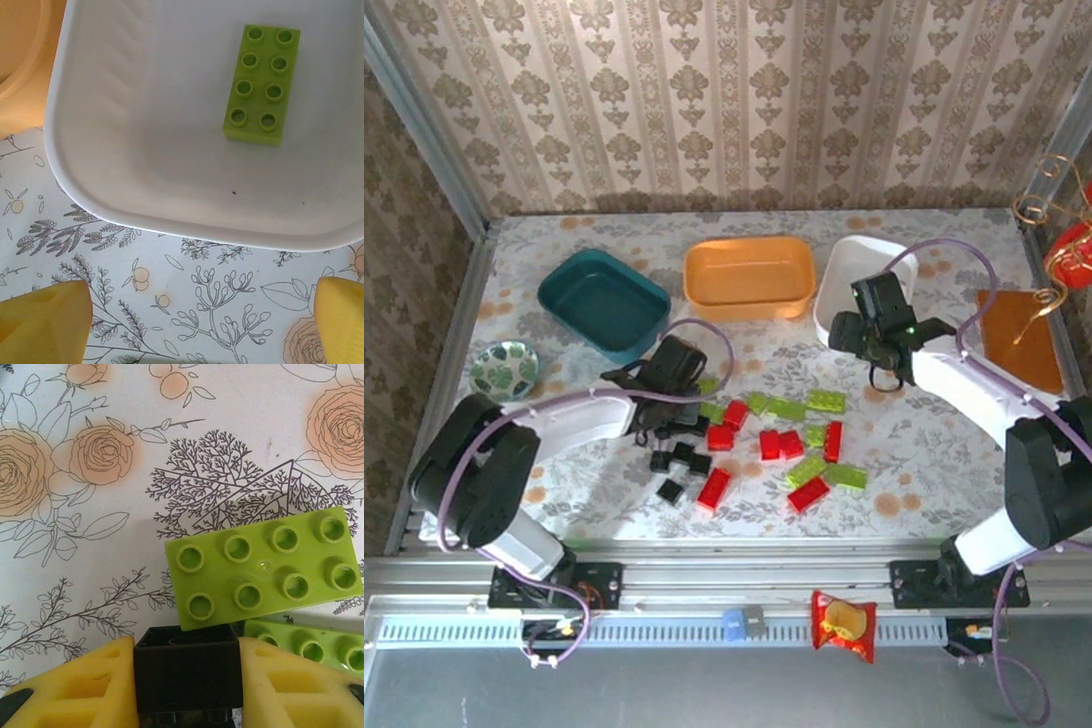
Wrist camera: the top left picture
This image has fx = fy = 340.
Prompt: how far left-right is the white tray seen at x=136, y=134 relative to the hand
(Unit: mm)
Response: left 40

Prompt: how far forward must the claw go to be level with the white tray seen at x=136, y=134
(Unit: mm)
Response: 133

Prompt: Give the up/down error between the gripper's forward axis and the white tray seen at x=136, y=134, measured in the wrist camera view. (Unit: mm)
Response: up 1

